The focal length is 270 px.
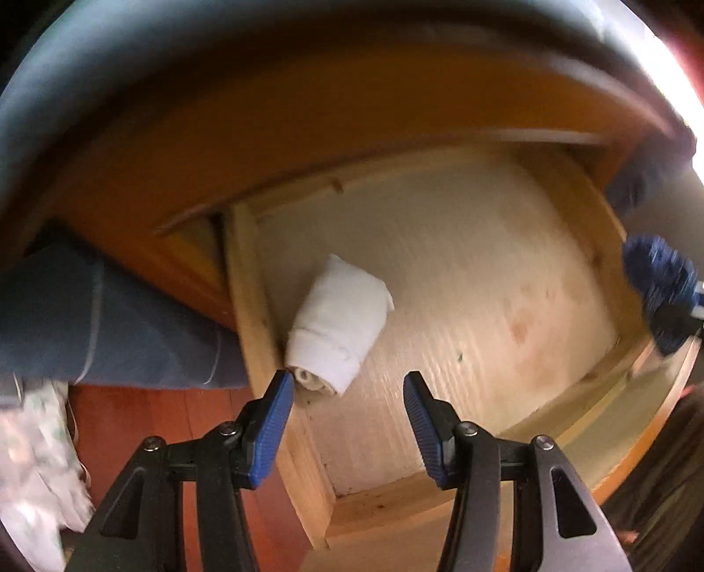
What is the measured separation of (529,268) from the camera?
0.230 m

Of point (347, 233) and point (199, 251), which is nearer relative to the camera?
point (199, 251)

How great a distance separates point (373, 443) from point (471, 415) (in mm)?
84

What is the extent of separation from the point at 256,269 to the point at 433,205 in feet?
0.614

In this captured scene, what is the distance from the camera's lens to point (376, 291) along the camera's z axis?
0.193 meters

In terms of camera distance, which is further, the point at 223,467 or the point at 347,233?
the point at 347,233

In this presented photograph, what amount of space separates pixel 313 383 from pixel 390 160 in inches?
9.65

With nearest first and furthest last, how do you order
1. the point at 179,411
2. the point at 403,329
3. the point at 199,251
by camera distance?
the point at 199,251, the point at 403,329, the point at 179,411

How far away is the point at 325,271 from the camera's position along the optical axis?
196mm

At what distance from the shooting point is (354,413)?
0.202 m

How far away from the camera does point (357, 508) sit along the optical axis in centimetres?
15.0

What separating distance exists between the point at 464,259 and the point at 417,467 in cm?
19.0

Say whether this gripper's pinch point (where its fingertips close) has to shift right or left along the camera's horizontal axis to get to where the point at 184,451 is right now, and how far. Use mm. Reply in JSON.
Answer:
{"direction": "left", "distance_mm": 52}

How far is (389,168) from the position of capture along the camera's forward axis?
27.7cm

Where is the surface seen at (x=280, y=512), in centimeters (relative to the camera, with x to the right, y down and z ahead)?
(-12.4, 39.0, 38.0)

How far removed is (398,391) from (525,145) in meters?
0.326

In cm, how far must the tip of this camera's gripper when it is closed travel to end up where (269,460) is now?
6.3

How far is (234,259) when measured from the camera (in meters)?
0.183

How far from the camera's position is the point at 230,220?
19.9 cm

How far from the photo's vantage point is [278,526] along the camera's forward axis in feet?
1.214

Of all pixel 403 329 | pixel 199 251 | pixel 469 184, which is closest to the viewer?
pixel 199 251

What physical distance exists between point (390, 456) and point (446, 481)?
0.476ft

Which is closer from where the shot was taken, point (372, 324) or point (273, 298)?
point (372, 324)

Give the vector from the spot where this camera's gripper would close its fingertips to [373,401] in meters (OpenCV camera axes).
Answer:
(0.021, 0.044, 0.074)

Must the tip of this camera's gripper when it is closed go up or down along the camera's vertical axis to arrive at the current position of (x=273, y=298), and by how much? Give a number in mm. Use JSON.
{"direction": "up", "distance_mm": 38}

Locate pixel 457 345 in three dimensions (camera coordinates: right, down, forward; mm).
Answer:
(93, 36, 213)

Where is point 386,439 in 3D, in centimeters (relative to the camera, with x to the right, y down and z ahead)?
(3.1, 10.8, 19.3)
